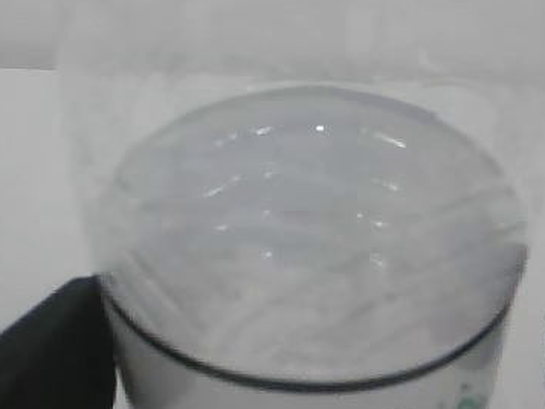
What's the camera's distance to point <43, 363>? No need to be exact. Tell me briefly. Roughly 97 mm.
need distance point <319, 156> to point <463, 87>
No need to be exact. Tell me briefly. They're about 92 mm apart.
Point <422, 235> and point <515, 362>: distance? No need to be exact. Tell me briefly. Close to 63 mm.
